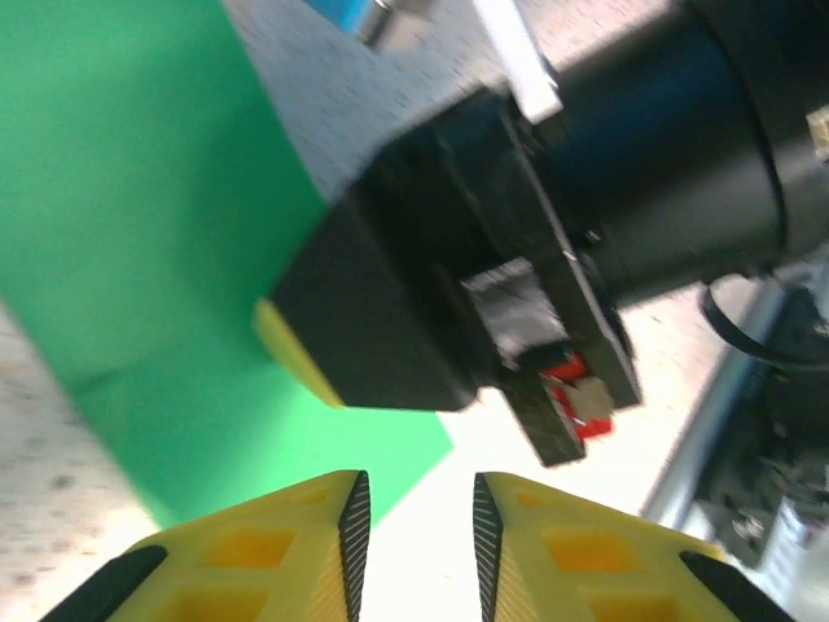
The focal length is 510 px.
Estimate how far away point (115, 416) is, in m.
0.136
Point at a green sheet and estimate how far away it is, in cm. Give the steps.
Location: (159, 200)
Edge pixels: (35, 341), (316, 193)
Size in pixels = √((316 - 35)² + (341 - 193)²) = 318 px
True size ≈ 9.2 cm
Depth = focal length × true size / size in pixels = 510 × 9.2 / 318 = 14.8 cm
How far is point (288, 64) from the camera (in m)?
0.175
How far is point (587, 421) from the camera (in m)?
0.094
